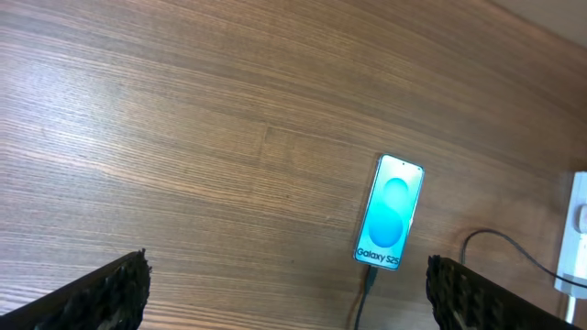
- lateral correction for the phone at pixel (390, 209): Right.
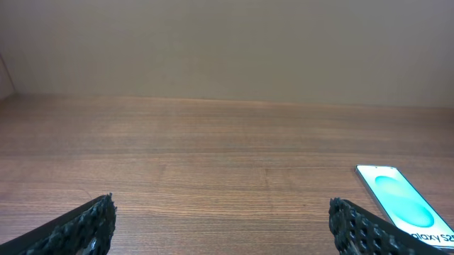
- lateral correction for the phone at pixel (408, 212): Right.
